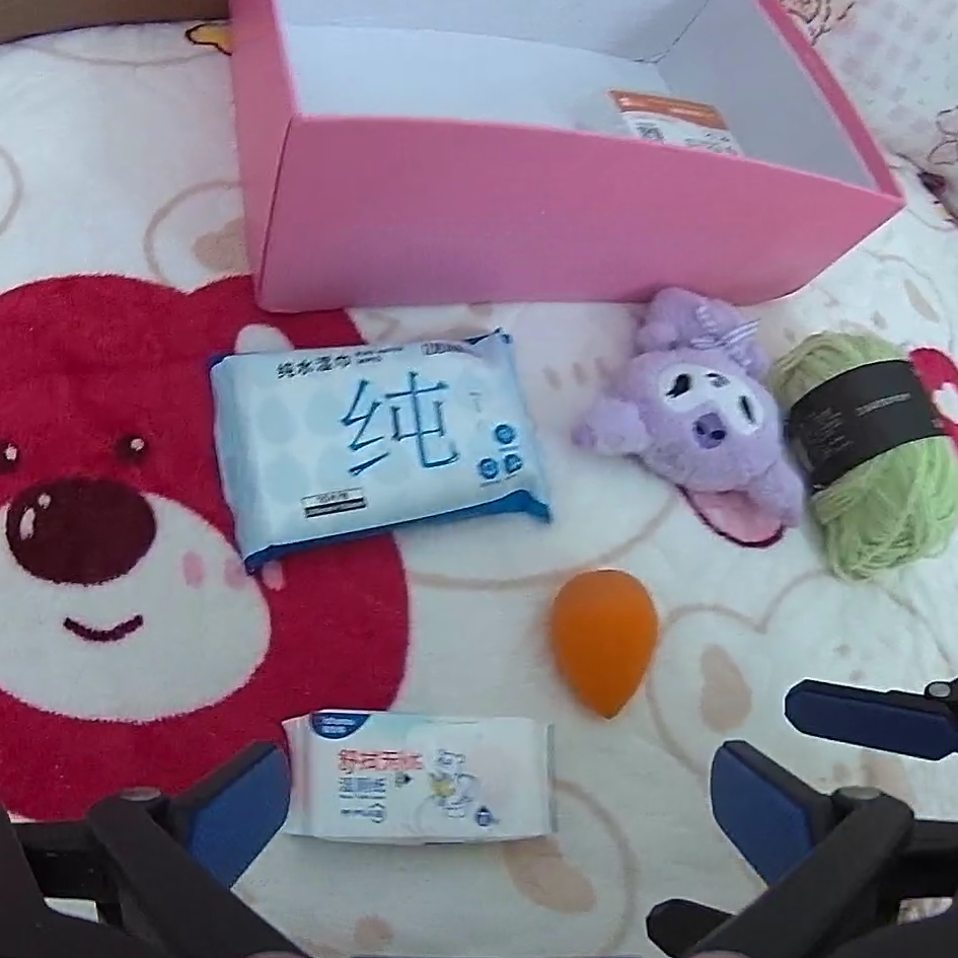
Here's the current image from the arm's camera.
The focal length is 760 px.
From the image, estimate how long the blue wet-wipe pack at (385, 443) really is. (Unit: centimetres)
11.9 centimetres

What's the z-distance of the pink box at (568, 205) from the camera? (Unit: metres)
0.258 metres

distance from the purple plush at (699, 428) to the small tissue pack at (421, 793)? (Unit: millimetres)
188 millimetres

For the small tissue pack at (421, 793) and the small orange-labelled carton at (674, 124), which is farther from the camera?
the small orange-labelled carton

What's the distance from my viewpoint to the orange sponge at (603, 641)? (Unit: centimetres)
27.0 centimetres

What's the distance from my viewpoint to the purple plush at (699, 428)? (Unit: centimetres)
31.0 centimetres

